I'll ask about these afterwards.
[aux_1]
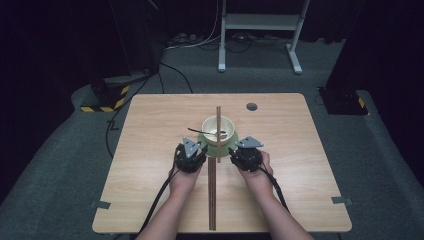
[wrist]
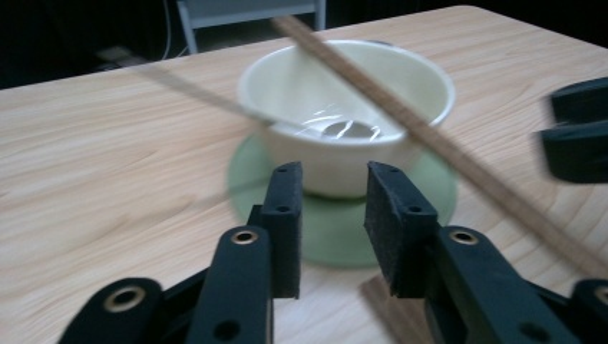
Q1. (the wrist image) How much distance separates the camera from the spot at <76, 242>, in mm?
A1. 256 millimeters

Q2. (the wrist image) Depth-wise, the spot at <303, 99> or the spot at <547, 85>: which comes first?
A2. the spot at <303, 99>

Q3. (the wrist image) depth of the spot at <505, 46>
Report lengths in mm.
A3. 606 millimeters

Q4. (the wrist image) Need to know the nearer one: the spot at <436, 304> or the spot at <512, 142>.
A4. the spot at <436, 304>

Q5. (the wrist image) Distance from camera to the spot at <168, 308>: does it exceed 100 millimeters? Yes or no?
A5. no

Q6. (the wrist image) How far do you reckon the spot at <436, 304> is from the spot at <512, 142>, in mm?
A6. 382 millimeters

